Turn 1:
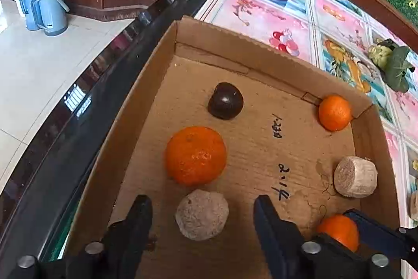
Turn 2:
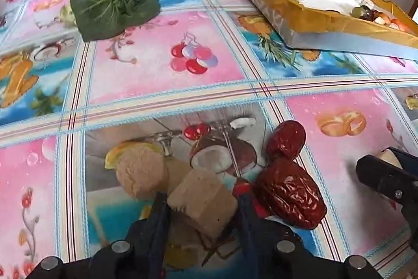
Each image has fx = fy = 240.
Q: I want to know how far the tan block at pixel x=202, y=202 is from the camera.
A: 4.0 inches
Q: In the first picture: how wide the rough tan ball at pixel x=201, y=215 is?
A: 1.1 inches
